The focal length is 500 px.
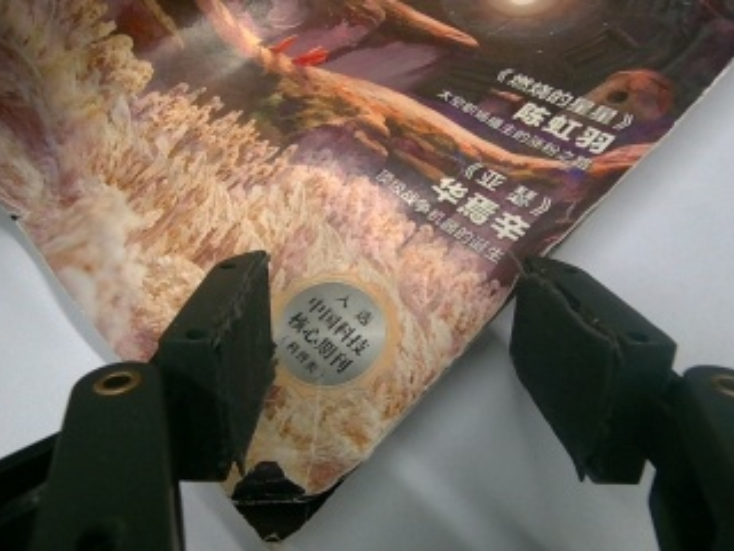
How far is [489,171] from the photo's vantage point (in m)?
0.126

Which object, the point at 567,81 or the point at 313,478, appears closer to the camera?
the point at 313,478

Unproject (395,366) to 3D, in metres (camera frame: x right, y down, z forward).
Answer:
(0.006, 0.019, 0.104)

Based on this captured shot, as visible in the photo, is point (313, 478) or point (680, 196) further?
point (680, 196)

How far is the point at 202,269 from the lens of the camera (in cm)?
11.0

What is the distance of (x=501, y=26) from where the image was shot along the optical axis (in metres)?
0.153

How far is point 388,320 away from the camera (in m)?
0.109

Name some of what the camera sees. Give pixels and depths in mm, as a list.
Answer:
- cover (326, 334): 108 mm

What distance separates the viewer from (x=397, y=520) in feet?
0.315

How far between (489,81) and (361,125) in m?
0.039

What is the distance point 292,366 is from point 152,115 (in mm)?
90

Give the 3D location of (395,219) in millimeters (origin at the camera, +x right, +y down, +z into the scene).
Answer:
(7, -14, 122)

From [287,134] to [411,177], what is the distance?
0.037 m

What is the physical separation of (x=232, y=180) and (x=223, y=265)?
0.047 m

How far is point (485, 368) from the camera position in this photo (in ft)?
0.358

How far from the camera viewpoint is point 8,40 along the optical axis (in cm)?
13.2

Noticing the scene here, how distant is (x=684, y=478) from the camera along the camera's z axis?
6.2 cm

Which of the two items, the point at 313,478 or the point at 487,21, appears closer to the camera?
the point at 313,478
